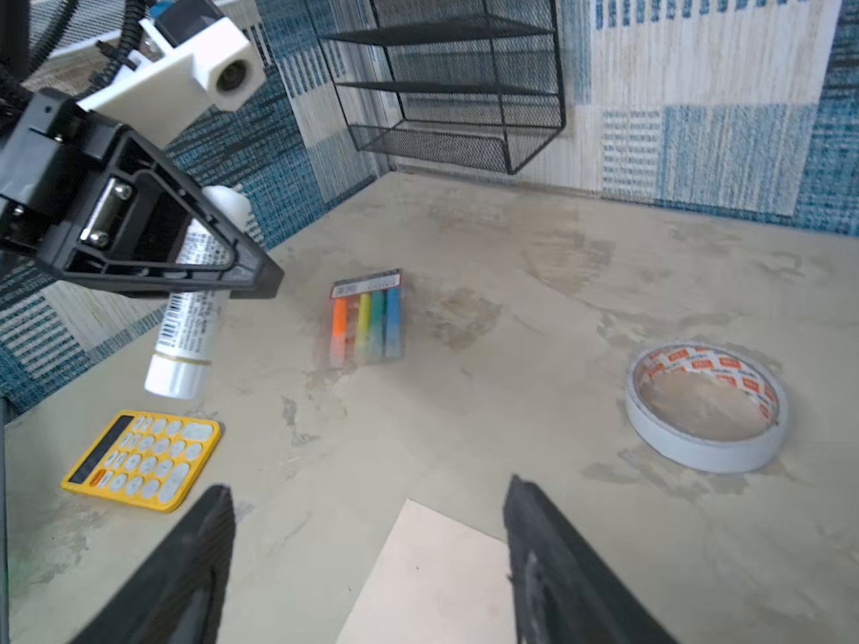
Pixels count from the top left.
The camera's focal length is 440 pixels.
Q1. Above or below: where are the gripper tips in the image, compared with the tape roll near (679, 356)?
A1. below

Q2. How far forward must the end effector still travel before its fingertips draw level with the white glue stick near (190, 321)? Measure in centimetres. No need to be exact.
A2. 10 cm

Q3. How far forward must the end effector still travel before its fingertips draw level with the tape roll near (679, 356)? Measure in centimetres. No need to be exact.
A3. 21 cm

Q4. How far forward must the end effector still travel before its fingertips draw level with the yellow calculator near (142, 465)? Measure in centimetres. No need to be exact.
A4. 23 cm

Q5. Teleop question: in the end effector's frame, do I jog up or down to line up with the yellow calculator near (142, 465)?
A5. down

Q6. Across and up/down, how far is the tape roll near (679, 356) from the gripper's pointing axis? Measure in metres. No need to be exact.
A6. right 0.24 m; down 0.13 m

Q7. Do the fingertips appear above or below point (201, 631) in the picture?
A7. above

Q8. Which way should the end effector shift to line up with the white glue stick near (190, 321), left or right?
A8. left

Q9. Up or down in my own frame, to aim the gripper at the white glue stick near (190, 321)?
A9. down

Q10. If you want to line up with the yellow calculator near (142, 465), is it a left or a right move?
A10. left

